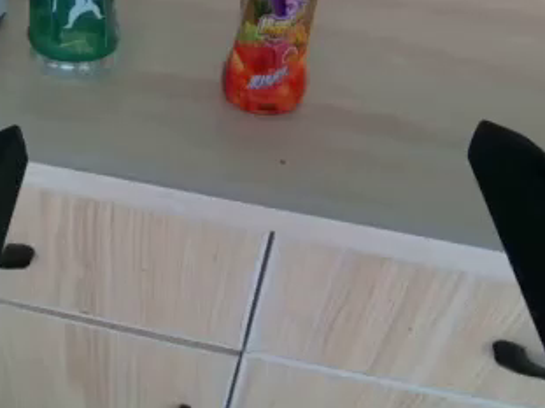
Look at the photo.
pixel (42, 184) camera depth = 357 mm
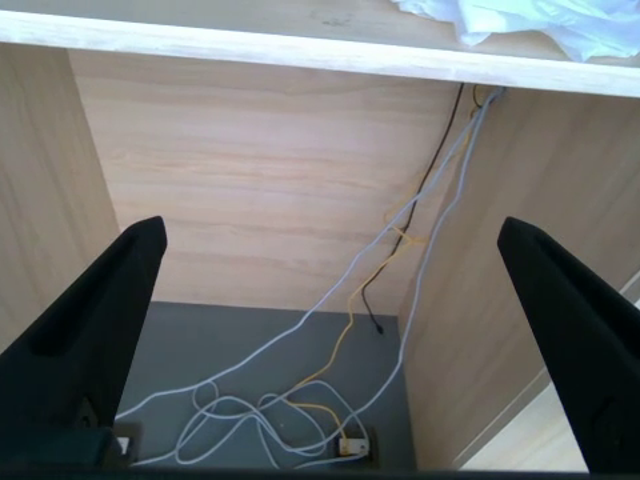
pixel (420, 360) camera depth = 1141 mm
